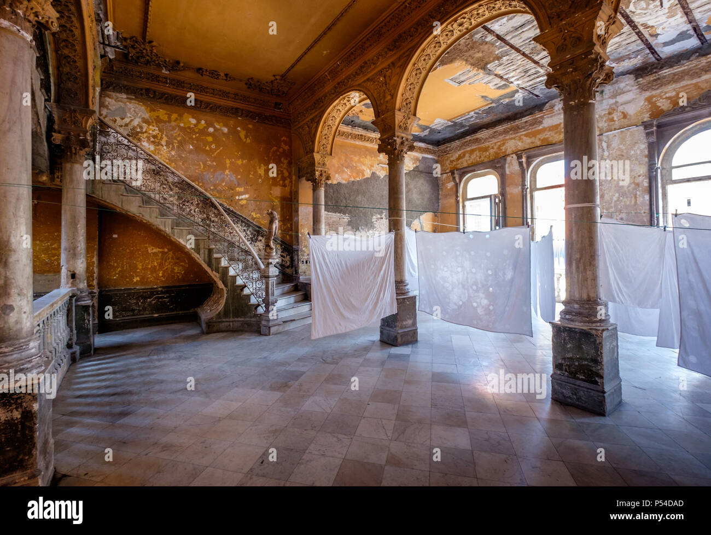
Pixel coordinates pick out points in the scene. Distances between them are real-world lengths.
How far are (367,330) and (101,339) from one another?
6.14m

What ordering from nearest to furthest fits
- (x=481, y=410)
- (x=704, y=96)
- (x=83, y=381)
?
(x=481, y=410) → (x=83, y=381) → (x=704, y=96)

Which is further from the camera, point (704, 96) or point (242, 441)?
point (704, 96)

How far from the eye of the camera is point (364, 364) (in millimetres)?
5332

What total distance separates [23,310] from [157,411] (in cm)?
194

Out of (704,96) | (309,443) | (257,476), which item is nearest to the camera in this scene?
(257,476)

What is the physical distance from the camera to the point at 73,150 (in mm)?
5641

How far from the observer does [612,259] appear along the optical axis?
17.2 ft

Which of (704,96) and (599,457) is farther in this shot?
(704,96)

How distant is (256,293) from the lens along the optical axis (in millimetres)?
7852

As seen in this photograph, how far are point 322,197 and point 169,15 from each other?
5050 millimetres

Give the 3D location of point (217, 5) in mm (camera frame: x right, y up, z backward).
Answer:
(-2650, 5022, -5980)

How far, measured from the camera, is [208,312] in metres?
7.84

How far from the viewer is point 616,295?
17.2 feet

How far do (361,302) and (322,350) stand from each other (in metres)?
1.31

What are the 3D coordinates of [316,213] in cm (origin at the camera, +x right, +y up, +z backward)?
(-114, 161, -921)

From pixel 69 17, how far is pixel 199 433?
6504mm

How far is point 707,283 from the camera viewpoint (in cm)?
339

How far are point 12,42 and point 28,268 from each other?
1755 millimetres

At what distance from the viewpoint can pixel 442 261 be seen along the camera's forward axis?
18.7 ft

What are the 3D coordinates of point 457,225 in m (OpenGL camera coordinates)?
(4.28, 1.75, -13.07)

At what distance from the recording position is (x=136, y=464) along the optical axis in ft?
9.14

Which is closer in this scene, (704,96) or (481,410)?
(481,410)
